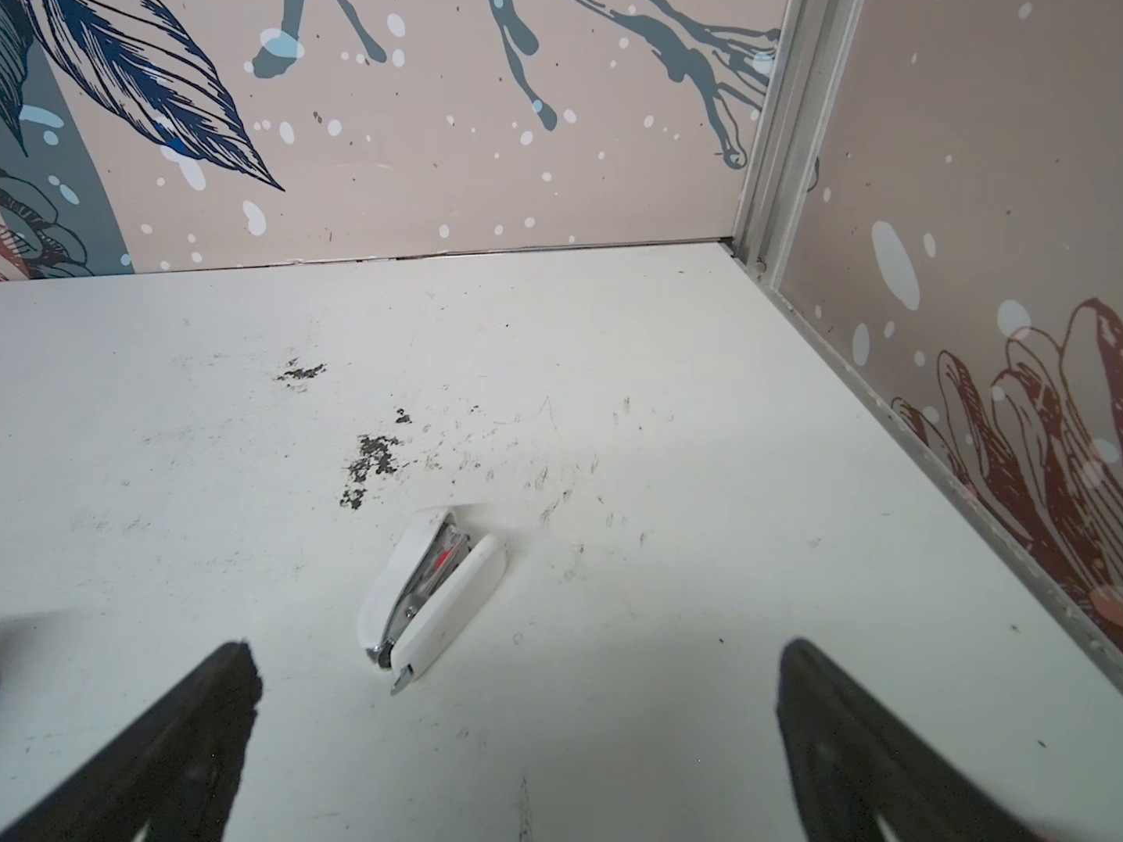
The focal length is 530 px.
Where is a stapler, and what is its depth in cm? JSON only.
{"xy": [443, 573], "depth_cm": 20.3}
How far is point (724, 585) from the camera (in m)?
0.22
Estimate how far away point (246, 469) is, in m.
0.27
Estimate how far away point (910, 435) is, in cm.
35.2
